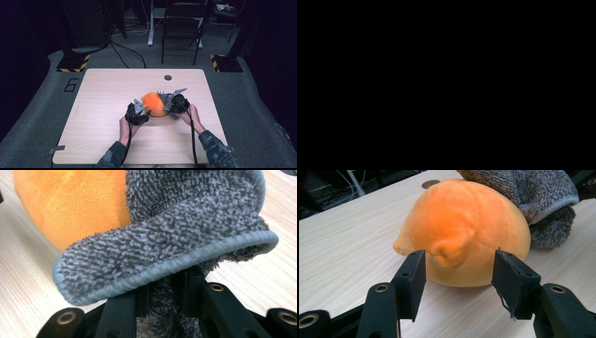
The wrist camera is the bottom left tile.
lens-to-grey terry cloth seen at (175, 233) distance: 7 centimetres.
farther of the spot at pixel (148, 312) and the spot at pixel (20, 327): The spot at pixel (20, 327).
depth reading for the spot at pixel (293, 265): 17 centimetres.
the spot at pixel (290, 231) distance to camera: 19 centimetres.
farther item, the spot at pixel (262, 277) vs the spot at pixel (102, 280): The spot at pixel (262, 277).
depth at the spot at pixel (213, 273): 17 centimetres.
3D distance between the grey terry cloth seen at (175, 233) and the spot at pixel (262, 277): 15 centimetres.
